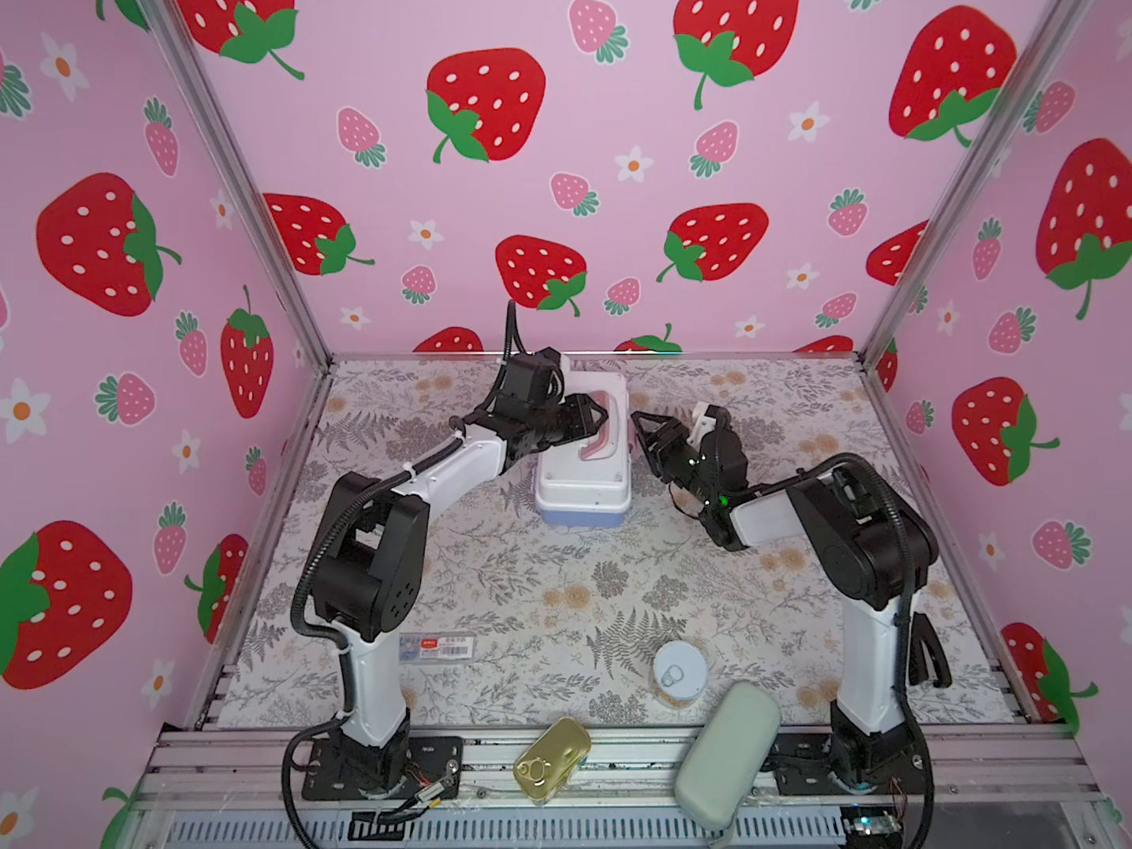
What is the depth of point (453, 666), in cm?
84.0
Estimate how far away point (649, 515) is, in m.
1.003
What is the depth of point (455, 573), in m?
0.935
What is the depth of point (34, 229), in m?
0.601
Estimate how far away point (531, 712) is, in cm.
80.8
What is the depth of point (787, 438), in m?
1.111
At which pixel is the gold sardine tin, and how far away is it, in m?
(551, 761), 0.722 m
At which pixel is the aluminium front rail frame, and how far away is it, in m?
(207, 786), 0.751 m
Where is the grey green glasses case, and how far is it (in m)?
(723, 764), 0.730 m
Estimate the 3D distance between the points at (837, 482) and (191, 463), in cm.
87.8
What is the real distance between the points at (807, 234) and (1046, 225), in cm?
34.9
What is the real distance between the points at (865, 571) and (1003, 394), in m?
0.558
